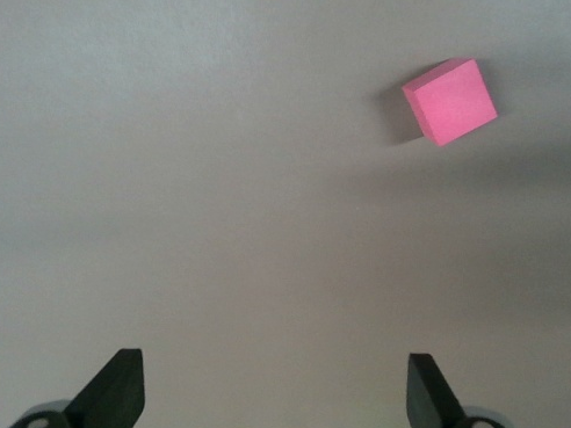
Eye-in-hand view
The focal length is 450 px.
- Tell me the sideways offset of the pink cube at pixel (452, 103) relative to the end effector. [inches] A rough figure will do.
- Right: 6 in
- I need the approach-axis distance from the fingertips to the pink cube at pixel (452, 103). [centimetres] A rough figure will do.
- Around 26 cm
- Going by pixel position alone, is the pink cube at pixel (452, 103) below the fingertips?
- No
